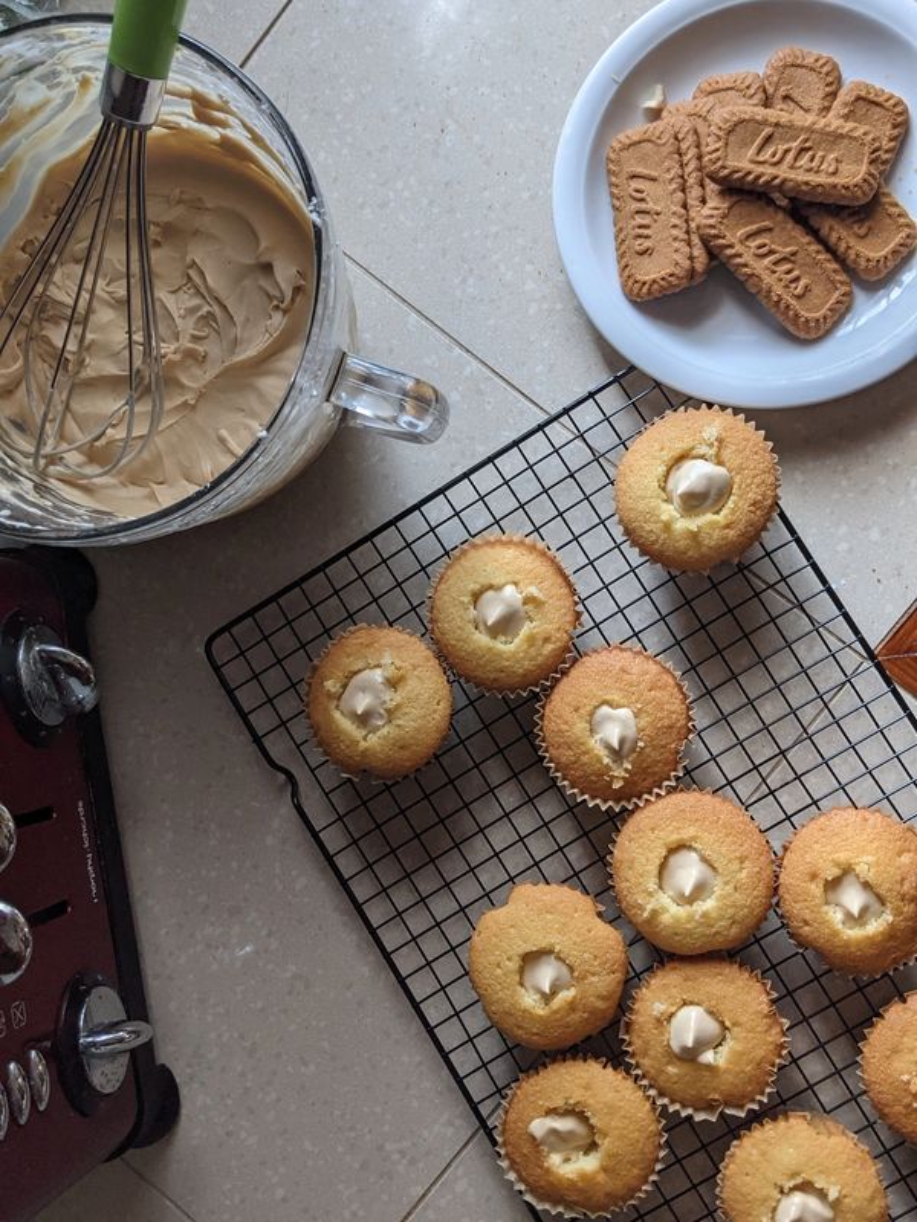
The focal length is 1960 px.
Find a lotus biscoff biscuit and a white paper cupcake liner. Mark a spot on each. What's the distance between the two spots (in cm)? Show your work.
Lotus biscoff biscuit: pixel (650, 211), depth ≈ 76.6 cm
White paper cupcake liner: pixel (613, 801), depth ≈ 75.0 cm
Difference in the image plane ≈ 22.9 cm
Depth difference = 76.6 − 75.0 = 1.6 cm
Straight-line distance = √(difference in the image plane² + depth difference²) = √(22.9² + 1.6²) = 23.0 cm
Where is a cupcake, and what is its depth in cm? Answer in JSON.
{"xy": [547, 966], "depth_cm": 73.8}
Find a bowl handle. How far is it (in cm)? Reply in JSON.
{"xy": [388, 400], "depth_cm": 68.8}
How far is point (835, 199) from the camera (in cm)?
75.7
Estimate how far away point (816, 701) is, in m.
0.768
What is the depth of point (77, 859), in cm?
75.9
